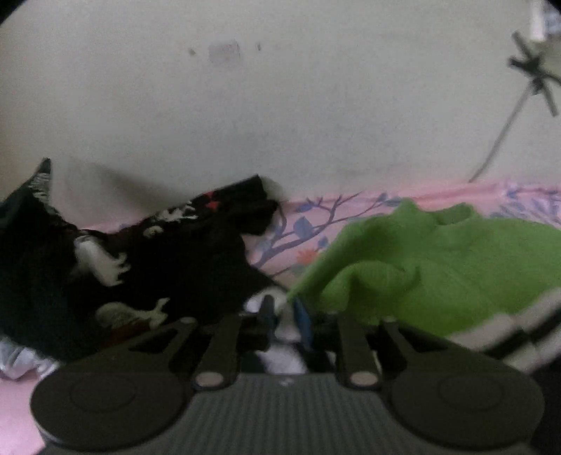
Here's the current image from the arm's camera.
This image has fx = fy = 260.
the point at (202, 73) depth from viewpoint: 261 millimetres.
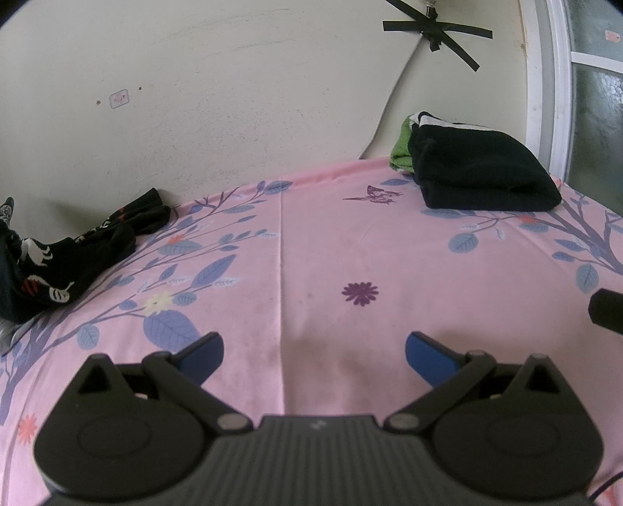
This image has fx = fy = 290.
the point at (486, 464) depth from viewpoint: 41 millimetres.
